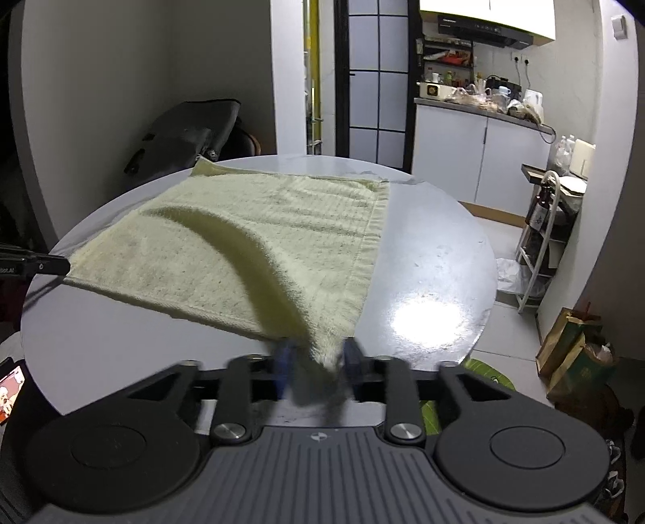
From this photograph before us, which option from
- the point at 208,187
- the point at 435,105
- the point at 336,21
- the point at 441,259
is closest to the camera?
the point at 441,259

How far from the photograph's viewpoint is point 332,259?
254 millimetres

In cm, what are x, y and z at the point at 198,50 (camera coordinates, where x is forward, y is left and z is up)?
(77.6, 43.1, 79.1)

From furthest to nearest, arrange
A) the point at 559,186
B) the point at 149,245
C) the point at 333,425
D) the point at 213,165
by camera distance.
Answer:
the point at 559,186
the point at 213,165
the point at 149,245
the point at 333,425

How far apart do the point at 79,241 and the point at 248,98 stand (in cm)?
76.7

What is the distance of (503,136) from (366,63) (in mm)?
1288

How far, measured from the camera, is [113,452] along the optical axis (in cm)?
4.0

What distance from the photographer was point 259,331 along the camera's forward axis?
7.41 inches

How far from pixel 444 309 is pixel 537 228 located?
115.5 centimetres

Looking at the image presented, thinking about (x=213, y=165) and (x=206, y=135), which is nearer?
(x=213, y=165)

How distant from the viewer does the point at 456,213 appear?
1.111 ft

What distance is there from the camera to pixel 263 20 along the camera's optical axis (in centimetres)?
67.1

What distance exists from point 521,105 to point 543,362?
1.602 m

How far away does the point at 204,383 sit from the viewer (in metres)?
0.083

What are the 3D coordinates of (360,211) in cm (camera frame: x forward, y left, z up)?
(33.4, -4.6, 7.0)

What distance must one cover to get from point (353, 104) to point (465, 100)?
3.452 feet

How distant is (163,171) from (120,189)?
9.76 inches

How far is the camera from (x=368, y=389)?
0.300ft

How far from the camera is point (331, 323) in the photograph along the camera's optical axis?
185mm

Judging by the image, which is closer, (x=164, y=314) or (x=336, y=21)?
(x=164, y=314)

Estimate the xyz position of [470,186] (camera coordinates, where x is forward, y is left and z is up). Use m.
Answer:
(1.834, -1.046, 0.603)

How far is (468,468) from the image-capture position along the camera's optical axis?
4.1 cm

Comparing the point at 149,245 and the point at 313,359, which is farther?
the point at 149,245
